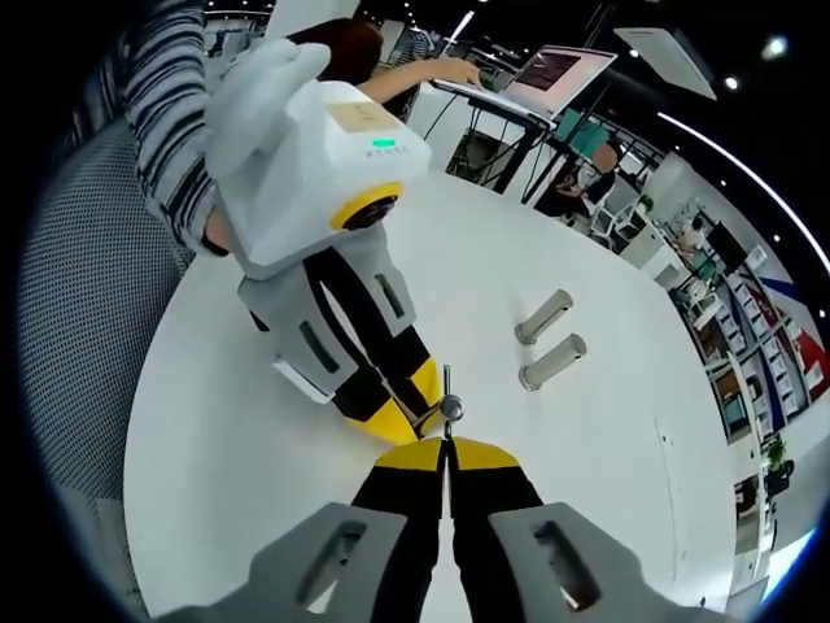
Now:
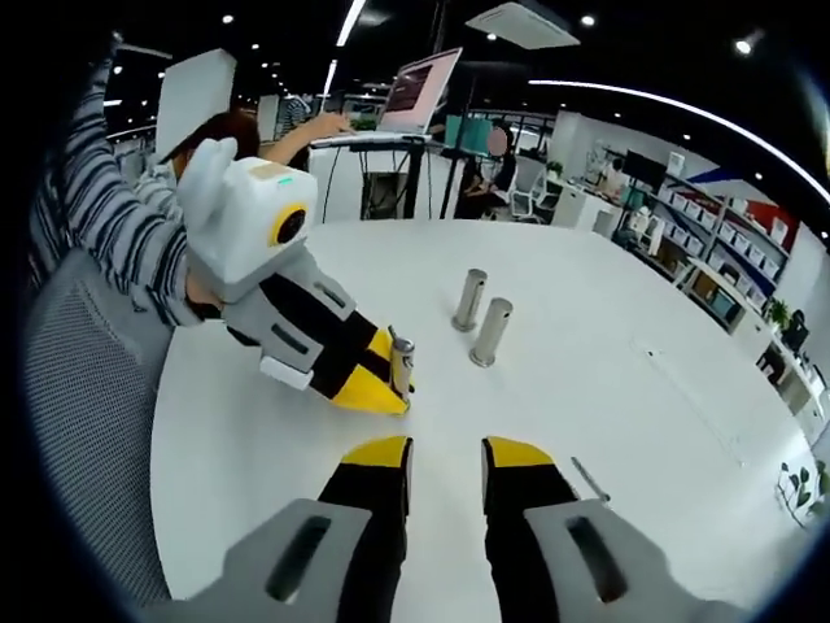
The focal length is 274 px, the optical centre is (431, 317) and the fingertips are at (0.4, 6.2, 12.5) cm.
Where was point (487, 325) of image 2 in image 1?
[552, 355]
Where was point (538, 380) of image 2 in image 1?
[569, 425]
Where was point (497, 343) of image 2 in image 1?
[552, 375]
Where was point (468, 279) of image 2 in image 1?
[553, 298]
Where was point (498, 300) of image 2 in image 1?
[575, 336]
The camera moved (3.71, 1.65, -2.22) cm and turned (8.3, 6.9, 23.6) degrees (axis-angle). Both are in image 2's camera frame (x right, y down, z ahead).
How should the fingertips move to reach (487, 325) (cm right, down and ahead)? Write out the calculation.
In image 1: (552, 355)
Lens distortion: too large to triangulate
Depth by eye ≈ 23.5 cm
Right of the camera = (x - centre x) * depth / focal length = (487 - 431) * 23.5 / 274 = 4.8 cm
Down from the camera = (y - centre y) * depth / focal length = (325 - 317) * 23.5 / 274 = 0.7 cm
From the fingertips = (right, down, depth) - fingertips = (4.8, 0.7, 23.5) - (0.4, 6.2, 12.5) = (4.4, -5.5, 11.0) cm
Between the fingers? no
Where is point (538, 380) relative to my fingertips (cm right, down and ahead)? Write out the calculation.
In image 1: (569, 425)
Lens distortion: too large to triangulate
Depth by eye ≈ 25.0 cm
Right of the camera ≈ 10.5 cm
Down from the camera ≈ 6.3 cm
From the fingertips = (right, down, depth) - fingertips = (10.5, 6.3, 25.0) - (0.4, 6.2, 12.5) = (10.1, 0.1, 12.5) cm
Between the fingers? no
